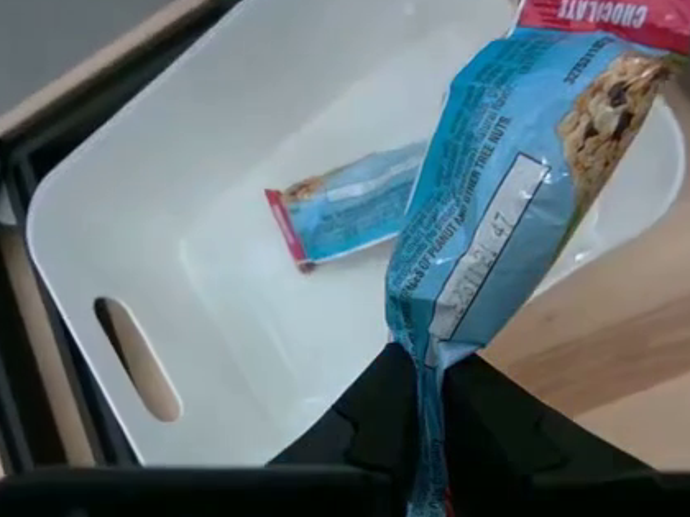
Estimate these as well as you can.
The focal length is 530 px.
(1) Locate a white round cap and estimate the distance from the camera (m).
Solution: I don't see the white round cap anywhere in the frame.
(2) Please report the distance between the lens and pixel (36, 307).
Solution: 0.302 m.
